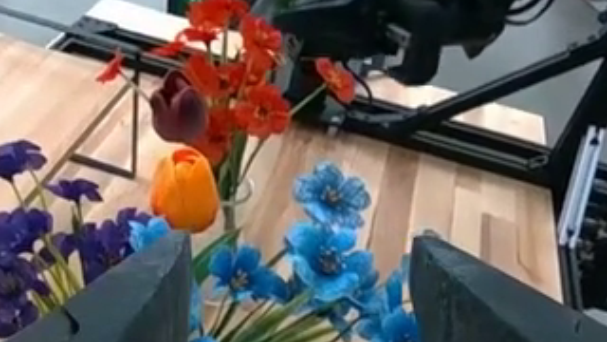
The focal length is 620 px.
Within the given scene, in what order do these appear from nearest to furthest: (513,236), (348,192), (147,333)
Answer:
(147,333), (348,192), (513,236)

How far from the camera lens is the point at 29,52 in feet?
2.105

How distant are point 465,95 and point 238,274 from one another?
24.06 inches

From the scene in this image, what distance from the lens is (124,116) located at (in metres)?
0.824

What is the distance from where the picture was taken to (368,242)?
732mm

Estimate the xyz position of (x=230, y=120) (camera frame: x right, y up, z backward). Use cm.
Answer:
(-5.0, 3.4, -41.3)

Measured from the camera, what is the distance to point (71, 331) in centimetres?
6.8

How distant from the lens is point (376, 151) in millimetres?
867

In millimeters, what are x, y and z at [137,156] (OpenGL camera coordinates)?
(-213, 18, -770)

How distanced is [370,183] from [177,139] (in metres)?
0.456

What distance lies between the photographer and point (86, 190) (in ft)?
1.152

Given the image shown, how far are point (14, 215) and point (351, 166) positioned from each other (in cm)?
55.8

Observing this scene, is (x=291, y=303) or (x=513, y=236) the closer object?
(x=291, y=303)

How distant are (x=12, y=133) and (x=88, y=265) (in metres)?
0.293

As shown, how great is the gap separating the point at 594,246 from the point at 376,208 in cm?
34.9

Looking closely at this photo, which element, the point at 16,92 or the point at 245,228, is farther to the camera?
the point at 245,228

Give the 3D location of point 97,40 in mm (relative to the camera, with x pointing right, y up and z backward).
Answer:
(-315, 198, -911)

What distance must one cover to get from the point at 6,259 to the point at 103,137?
0.503 metres

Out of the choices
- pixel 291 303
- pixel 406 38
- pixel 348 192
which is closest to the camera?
pixel 291 303

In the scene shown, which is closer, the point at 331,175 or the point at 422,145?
the point at 331,175

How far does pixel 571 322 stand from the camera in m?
0.076

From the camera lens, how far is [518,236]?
0.787m

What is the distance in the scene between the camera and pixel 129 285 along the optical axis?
81mm
